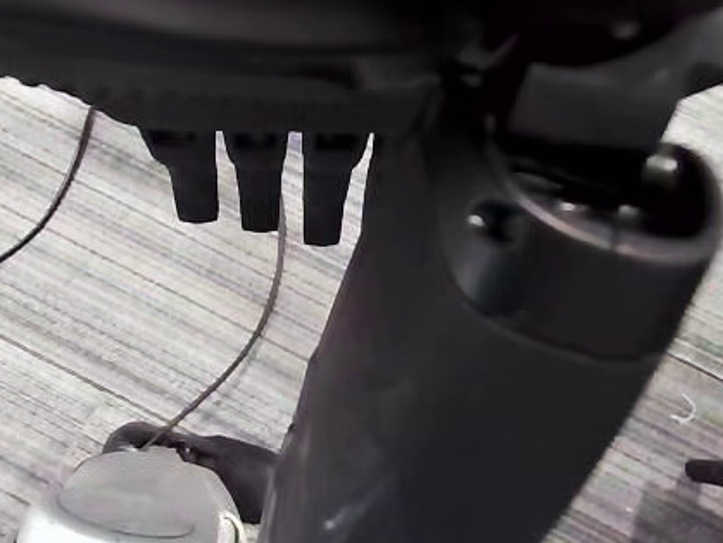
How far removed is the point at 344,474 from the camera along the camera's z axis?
71 mm

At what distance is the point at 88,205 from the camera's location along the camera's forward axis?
0.573m

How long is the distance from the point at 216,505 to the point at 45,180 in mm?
472

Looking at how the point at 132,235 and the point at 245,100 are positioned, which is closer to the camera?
the point at 245,100

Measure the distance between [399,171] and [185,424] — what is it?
0.552 metres

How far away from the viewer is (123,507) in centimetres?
23.7

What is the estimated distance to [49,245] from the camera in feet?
1.810

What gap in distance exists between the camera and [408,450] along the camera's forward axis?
0.206 feet

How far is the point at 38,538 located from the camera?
206mm

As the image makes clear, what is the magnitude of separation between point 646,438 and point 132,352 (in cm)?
60.7

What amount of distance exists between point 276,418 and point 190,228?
0.238 metres

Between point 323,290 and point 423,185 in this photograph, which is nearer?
point 423,185

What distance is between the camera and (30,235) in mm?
550

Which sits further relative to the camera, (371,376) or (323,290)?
(323,290)

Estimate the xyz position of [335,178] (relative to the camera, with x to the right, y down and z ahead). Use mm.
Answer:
(-6, -22, 121)

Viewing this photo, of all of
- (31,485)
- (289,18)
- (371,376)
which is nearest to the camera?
(289,18)

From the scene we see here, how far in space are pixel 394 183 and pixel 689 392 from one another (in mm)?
769

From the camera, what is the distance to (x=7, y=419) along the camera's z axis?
1.662 feet

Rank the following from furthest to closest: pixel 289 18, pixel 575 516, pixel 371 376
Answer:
pixel 575 516 → pixel 371 376 → pixel 289 18

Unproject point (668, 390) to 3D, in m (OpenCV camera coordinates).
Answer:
(0.369, 0.143, 0.700)

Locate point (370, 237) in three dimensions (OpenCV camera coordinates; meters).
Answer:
(0.001, -0.005, 0.072)

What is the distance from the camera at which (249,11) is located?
4.3 centimetres

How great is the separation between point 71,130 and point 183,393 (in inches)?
13.40
